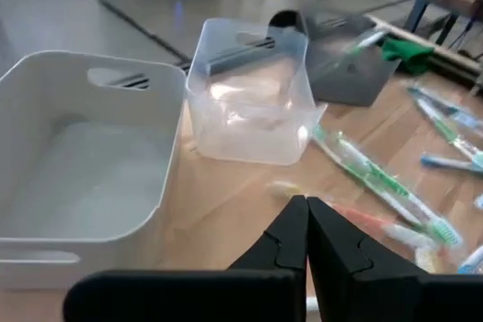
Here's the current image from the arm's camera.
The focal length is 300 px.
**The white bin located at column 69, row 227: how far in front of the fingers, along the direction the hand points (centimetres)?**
10.9 centimetres

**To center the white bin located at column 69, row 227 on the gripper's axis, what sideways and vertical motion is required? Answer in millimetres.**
left: 178 millimetres and down: 76 millimetres

